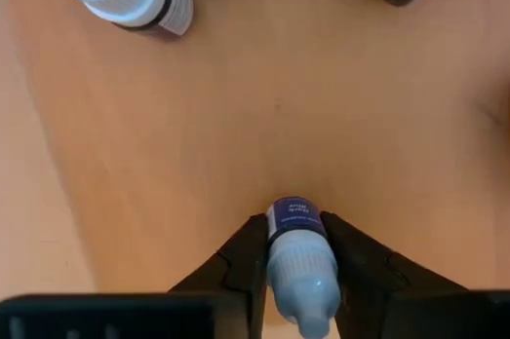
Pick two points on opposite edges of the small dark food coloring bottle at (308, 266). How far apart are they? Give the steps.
Real size ≈ 1.7 cm
Endpoints: (267, 271), (336, 264)
Apparent size = √((336 - 267)² + (271 - 264)²) = 69 px
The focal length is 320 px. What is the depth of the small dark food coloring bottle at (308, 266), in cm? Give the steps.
Depth = focal length × real size / apparent size = 320 × 1.7 / 69 = 7.9 cm
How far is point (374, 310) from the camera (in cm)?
6.3
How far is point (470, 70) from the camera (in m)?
0.095
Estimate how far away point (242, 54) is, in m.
0.097
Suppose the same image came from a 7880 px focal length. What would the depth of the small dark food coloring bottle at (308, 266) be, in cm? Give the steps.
Depth = focal length × real size / apparent size = 7880 × 1.7 / 69 = 194.1 cm
